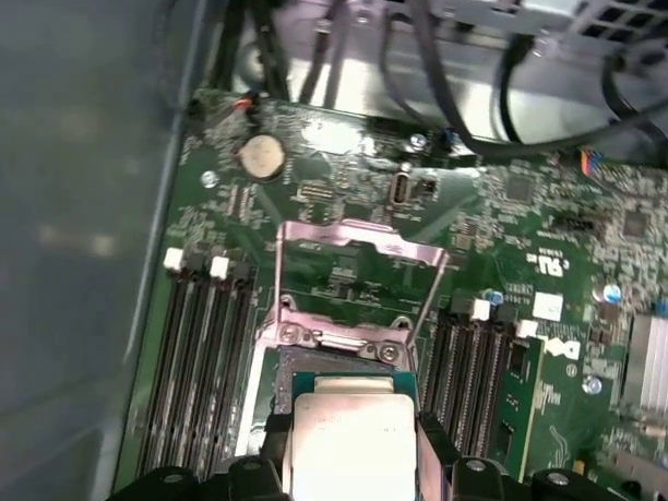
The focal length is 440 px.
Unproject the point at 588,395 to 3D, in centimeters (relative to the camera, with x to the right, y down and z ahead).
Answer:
(12.0, 6.8, 20.2)

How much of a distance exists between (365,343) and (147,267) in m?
0.105

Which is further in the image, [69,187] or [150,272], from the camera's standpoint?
[150,272]

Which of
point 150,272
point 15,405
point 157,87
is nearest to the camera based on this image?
point 15,405

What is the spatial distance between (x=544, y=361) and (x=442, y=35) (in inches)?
6.78

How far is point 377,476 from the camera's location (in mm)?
145

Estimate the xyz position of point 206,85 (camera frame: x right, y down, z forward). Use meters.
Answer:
(-0.065, -0.084, 0.220)

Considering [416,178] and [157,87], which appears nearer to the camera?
[157,87]

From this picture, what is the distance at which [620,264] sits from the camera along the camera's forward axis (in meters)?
0.206

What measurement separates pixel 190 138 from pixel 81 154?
77 mm

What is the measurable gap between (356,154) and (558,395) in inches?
5.83

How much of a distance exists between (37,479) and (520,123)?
0.836 ft

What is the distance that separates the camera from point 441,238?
0.206 m

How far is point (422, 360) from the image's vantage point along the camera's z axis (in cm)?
20.0

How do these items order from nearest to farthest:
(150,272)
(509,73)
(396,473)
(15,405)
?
(15,405)
(396,473)
(150,272)
(509,73)

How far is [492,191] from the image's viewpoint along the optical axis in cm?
20.7

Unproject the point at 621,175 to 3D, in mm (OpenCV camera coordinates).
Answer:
(139, -36, 209)

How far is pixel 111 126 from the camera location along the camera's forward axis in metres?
0.150

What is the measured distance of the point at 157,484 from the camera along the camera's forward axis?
99 millimetres

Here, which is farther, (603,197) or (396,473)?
(603,197)

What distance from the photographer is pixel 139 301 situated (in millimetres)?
195

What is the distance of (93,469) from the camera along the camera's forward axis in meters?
0.184

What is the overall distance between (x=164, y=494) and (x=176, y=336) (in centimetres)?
11.0
